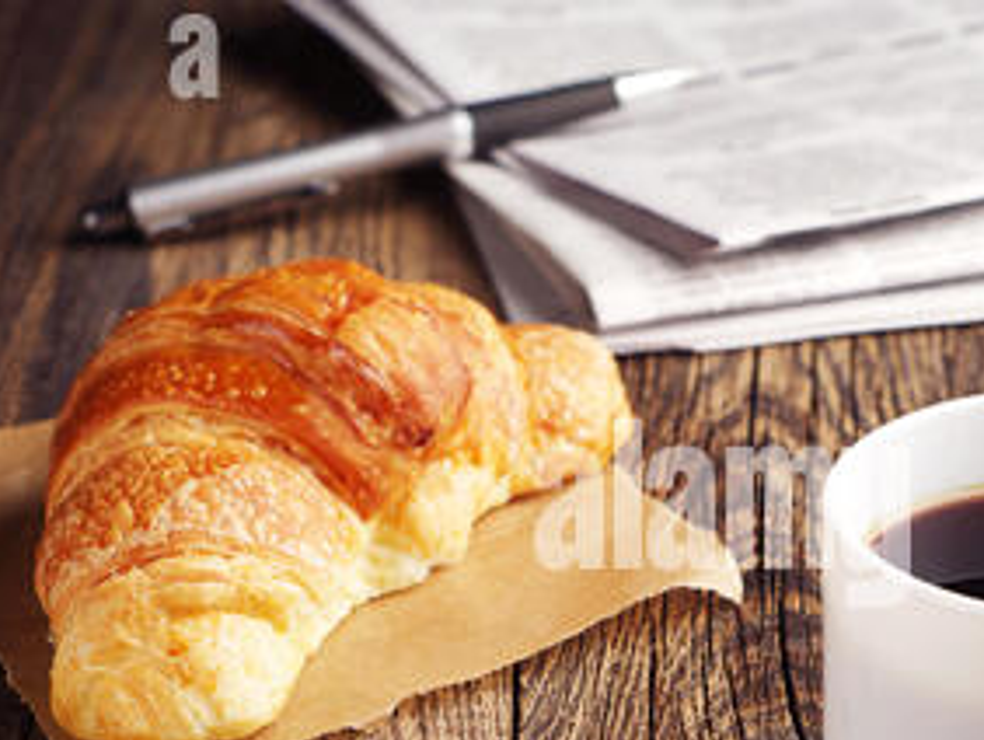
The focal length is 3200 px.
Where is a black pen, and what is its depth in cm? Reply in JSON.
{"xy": [361, 155], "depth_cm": 78.2}
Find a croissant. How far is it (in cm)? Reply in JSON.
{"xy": [287, 483], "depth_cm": 58.8}
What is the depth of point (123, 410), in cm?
59.6
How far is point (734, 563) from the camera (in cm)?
60.3
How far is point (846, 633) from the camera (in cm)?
48.0
